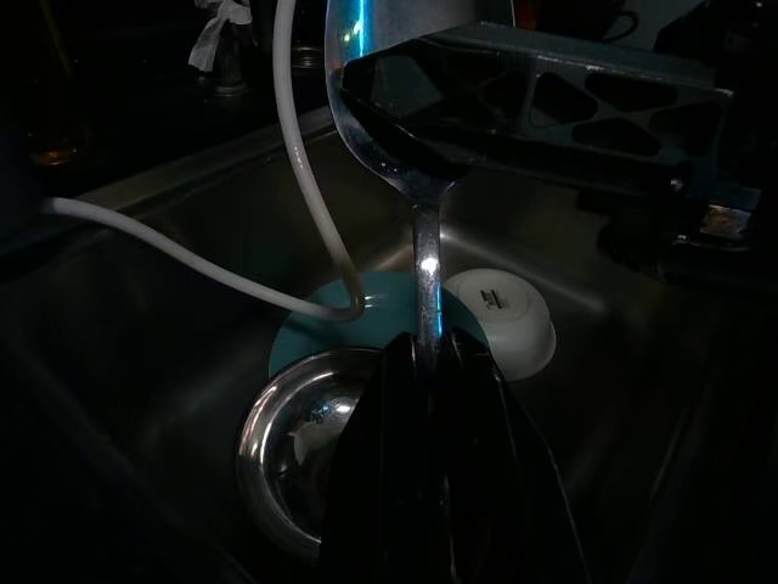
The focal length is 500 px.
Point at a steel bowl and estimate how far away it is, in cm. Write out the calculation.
Location: (296, 422)
Edge pixels: (266, 535), (323, 353)
Apparent size = √((323 - 266)² + (535 - 353)²) = 191 px
Actual size ≈ 13.6 cm
Depth = focal length · actual size / apparent size = 500 · 13.6 / 191 = 35.6 cm
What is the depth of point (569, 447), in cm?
42.9
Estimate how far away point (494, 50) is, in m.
0.085
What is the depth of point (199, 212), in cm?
38.7
